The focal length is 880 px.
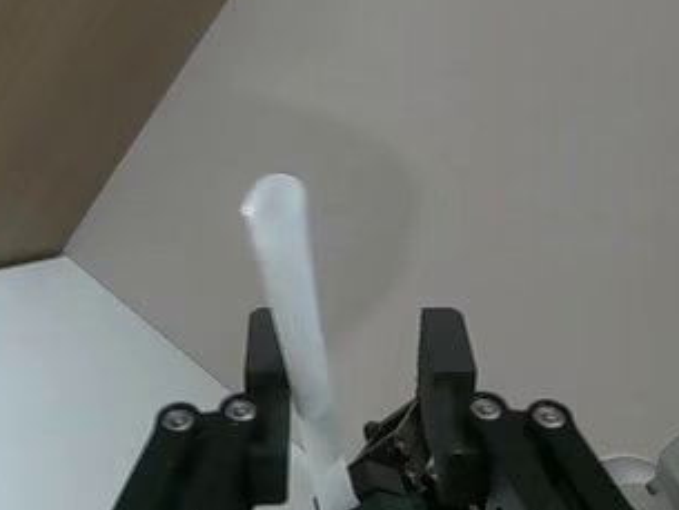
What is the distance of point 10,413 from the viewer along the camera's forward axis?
572mm

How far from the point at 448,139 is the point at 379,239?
0.10m

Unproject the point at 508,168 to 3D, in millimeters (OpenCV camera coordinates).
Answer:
(132, -68, 683)

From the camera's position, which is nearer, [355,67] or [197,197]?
[355,67]

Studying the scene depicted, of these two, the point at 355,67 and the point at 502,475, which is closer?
the point at 502,475

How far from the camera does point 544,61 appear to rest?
2.159 feet

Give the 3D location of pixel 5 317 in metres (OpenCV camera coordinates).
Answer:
(-0.252, 0.046, 0.667)

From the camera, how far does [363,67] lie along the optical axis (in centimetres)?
70.3

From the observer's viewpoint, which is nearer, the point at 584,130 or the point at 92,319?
the point at 584,130

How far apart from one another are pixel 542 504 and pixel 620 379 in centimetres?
59.4

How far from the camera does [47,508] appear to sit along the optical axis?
1.695 feet

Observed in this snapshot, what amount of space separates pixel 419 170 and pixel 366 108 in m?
0.07

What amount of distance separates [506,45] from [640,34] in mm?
98

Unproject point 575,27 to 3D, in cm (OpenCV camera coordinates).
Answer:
(17.7, -17.0, 64.5)

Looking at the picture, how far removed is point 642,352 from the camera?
0.68 metres

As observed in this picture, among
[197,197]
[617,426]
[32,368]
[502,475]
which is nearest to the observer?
[502,475]

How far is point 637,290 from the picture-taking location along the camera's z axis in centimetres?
67.0

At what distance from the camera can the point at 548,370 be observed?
2.308 feet

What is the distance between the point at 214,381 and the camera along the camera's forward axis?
2.574ft

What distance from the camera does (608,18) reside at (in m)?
0.64

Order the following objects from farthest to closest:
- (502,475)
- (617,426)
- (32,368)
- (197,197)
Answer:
(197,197)
(617,426)
(32,368)
(502,475)

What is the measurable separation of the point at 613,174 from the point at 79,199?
44.8 cm

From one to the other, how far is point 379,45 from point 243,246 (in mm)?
209
